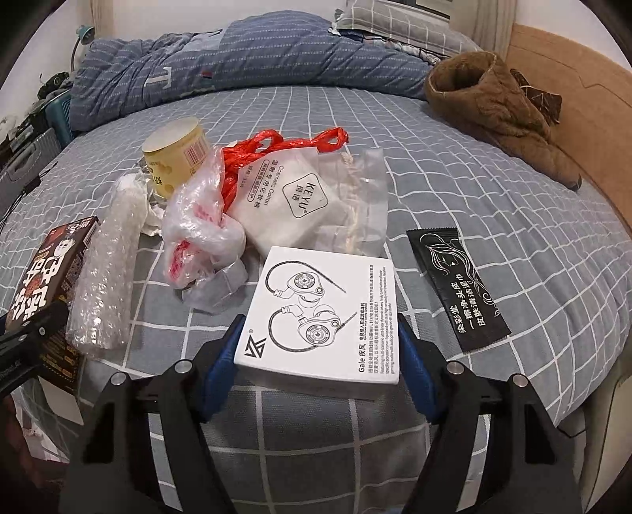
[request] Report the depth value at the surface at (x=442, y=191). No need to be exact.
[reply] ~0.26 meters
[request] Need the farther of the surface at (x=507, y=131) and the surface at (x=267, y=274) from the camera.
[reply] the surface at (x=507, y=131)
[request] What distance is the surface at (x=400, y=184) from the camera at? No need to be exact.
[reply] ~0.26 meters
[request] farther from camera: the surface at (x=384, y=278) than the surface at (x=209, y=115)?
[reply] no
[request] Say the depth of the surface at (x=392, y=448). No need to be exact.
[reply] ~0.10 meters
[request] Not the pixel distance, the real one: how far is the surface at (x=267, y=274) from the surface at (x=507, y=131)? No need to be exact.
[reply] ~0.61 meters
